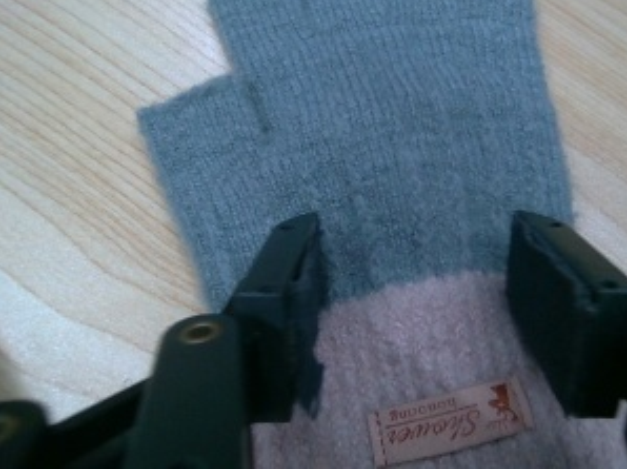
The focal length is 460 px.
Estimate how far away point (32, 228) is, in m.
0.112
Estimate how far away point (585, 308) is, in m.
0.066
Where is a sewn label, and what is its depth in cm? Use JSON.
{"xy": [451, 423], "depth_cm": 8.6}
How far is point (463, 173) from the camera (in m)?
0.102
